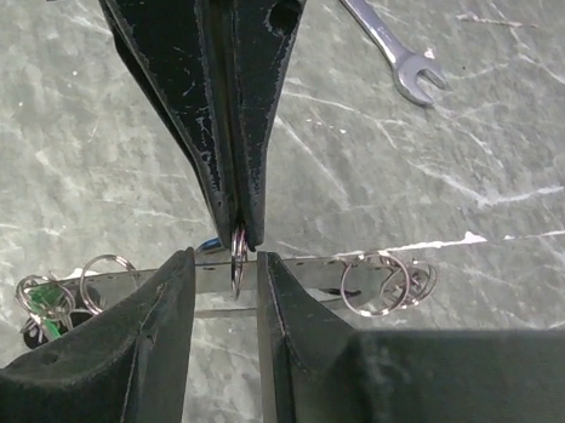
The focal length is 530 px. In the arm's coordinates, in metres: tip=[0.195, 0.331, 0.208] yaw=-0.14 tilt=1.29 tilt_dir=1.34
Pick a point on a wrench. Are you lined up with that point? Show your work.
Wrench: at (410, 64)
Going straight down, the gripper lands at: (148, 350)
Error right in the image: about 0.212 m
Error up in the image: about 0.252 m
Image right, in the arm's axes = (cos(yaw), sin(yaw)) = (cos(-0.14), sin(-0.14)) = (0.990, -0.140)
Image up, in the arm's axes = (-sin(yaw), cos(yaw)) = (0.140, 0.990)
Move = error right * image right + error up * image up = 0.212 * (0.990, -0.140) + 0.252 * (0.140, 0.990) = (0.245, 0.220) m
Target = tip + move = (0.195, 0.331) + (0.245, 0.220) = (0.440, 0.551) m
Length of the move = sqrt(0.245^2 + 0.220^2) = 0.329 m
Lined up (within 0.02 m)? 0.329 >= 0.02, so no
